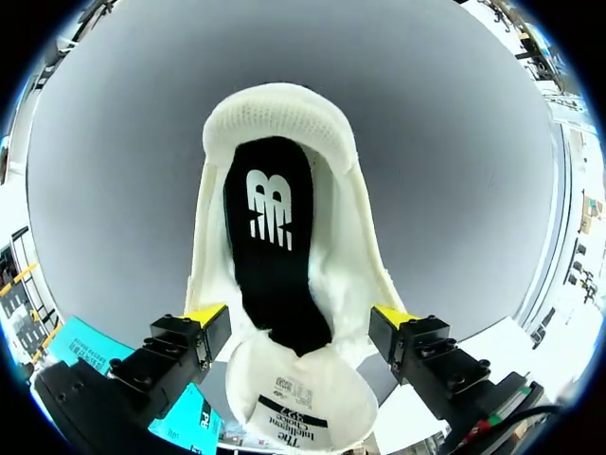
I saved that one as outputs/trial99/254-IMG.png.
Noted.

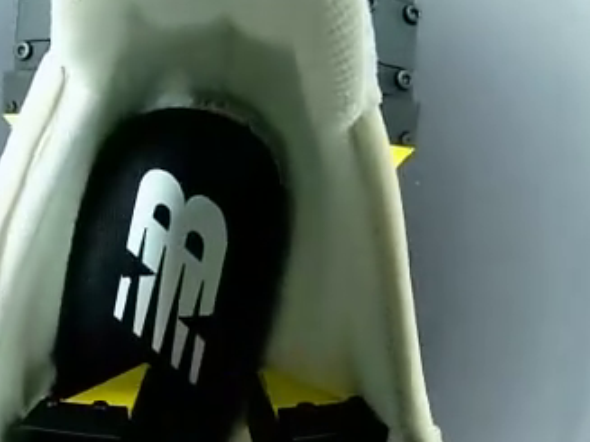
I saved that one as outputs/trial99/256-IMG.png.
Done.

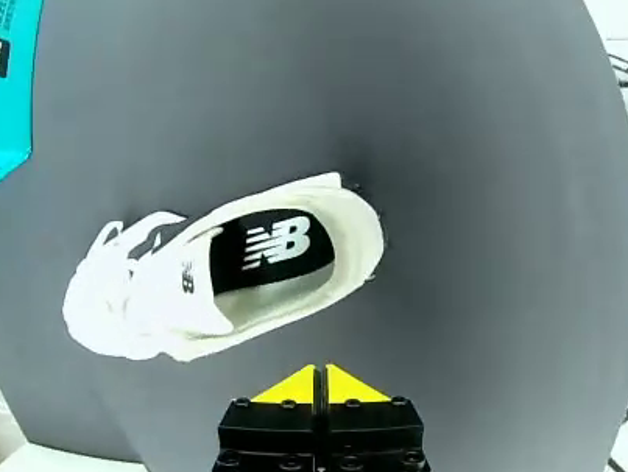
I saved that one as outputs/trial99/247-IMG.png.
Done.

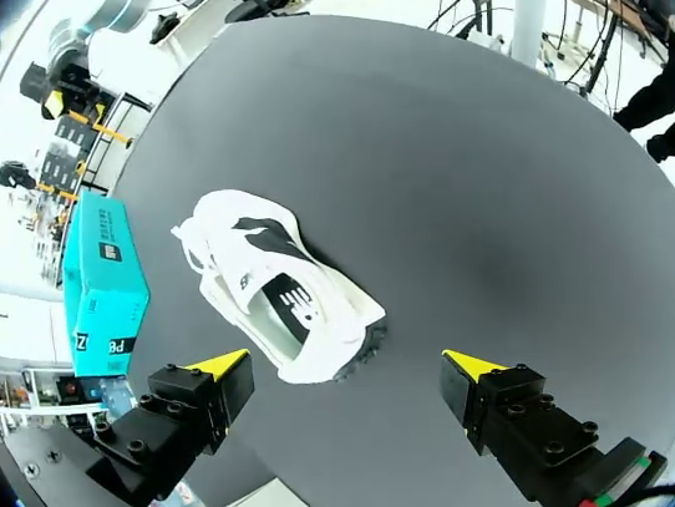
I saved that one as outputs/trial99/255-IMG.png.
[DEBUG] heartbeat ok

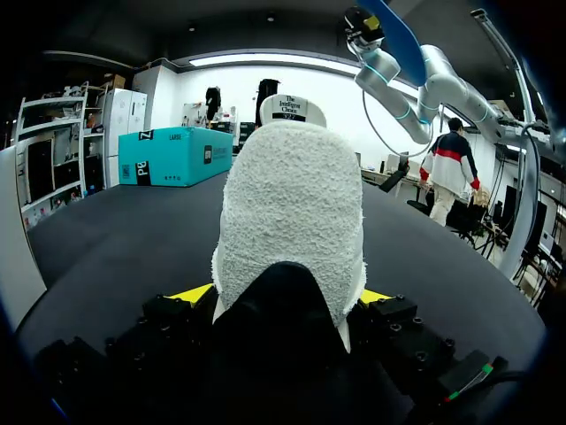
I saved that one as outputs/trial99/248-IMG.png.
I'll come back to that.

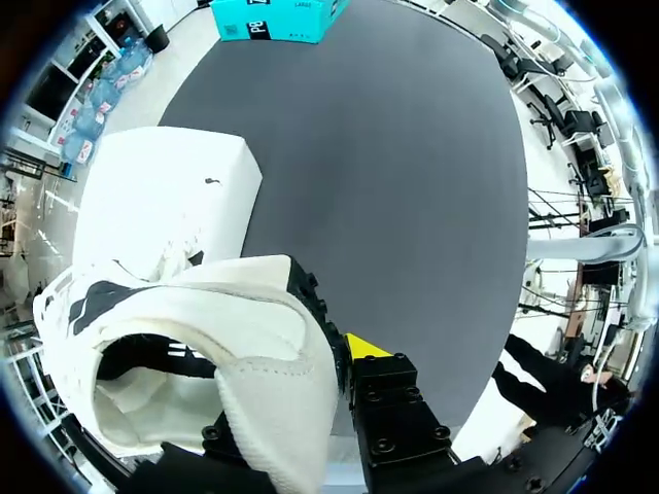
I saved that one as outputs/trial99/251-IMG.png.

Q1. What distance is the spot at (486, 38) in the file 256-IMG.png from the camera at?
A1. 19.6 centimeters

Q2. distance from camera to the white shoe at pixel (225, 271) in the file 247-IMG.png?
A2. 23.5 centimeters

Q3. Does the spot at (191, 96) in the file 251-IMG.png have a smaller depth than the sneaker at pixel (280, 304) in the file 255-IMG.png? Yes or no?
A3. no

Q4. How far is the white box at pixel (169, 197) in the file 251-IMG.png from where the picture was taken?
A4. 22.0 centimeters

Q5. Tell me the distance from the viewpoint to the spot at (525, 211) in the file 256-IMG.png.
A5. 18.0 centimeters

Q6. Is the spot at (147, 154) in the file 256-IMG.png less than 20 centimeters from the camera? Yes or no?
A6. yes

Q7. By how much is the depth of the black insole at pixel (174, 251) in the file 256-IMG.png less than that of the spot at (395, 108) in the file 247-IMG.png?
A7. 15.7 centimeters

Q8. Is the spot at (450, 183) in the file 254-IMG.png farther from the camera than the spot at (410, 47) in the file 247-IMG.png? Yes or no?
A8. no

